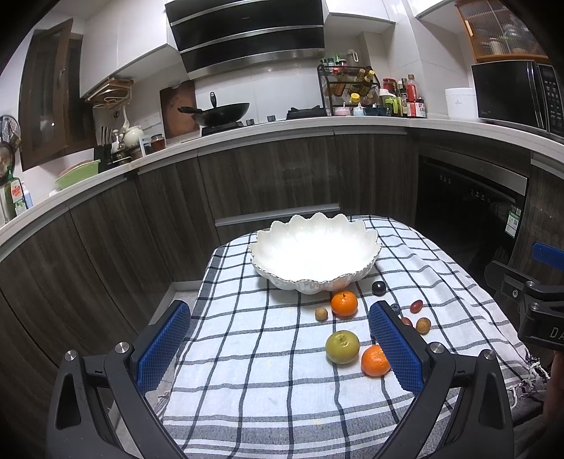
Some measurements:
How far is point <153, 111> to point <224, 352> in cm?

Somewhere around 159.9 centimetres.

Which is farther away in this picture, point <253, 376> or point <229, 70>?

Probably point <229, 70>.

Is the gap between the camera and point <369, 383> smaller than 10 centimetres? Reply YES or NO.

NO

